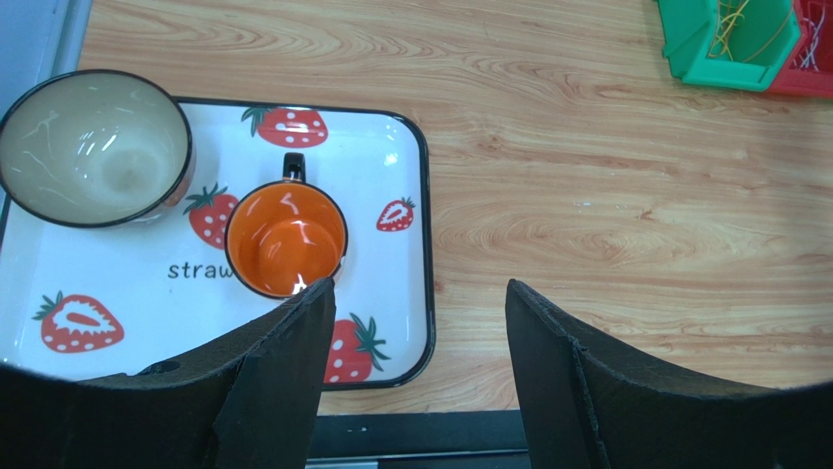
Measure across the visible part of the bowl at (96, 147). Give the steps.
Physical span ≈ 12.3 cm
Edges: (97, 70), (97, 227)
Span in pixels = 227 − 70 = 157 px
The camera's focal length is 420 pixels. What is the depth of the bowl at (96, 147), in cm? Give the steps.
Distance from the camera = focal length × physical span ÷ span in pixels = 420 × 12.3 ÷ 157 = 32.9 cm
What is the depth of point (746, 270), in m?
0.491
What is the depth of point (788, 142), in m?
0.555
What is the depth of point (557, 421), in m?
0.092
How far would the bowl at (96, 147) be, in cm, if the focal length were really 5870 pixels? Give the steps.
Distance from the camera = focal length × physical span ÷ span in pixels = 5870 × 12.3 ÷ 157 = 459.9 cm
